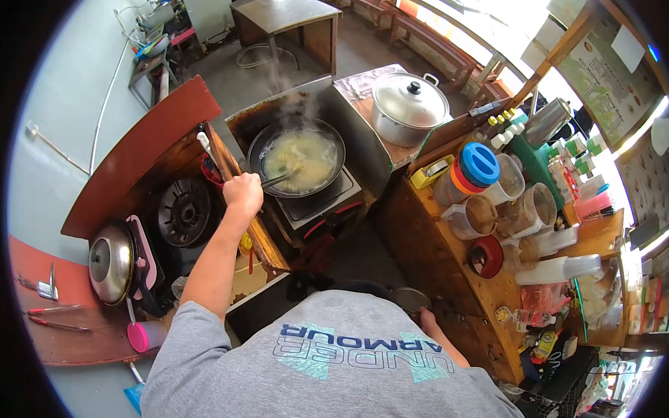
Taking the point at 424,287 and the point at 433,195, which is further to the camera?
the point at 424,287

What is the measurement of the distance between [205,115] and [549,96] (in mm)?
2218

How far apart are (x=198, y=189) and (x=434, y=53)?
2584 millimetres

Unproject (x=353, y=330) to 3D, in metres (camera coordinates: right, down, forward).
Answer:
(0.026, 0.181, 0.297)

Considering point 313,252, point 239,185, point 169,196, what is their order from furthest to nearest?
point 313,252 → point 169,196 → point 239,185

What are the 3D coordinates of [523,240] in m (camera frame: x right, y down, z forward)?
(0.760, 0.122, 0.656)

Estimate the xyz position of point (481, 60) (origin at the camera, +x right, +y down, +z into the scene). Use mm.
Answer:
(1605, -1707, 1680)

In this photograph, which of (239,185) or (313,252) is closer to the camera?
(239,185)

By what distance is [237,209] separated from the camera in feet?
1.37

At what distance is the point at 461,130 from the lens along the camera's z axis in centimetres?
64.5

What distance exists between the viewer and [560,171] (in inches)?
20.56

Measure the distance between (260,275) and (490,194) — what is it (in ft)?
2.77

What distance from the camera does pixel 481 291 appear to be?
655 mm

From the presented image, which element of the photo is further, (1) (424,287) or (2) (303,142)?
(1) (424,287)

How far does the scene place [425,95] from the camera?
754 millimetres

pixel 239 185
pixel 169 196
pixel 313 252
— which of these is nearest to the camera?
pixel 239 185

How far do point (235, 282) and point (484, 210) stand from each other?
0.94 metres

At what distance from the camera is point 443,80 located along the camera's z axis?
2.02 metres

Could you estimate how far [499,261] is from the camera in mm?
638

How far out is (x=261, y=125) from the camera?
706mm

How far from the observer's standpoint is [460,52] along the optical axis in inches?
66.85

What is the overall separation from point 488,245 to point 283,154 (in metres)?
0.81

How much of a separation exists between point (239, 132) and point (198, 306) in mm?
580
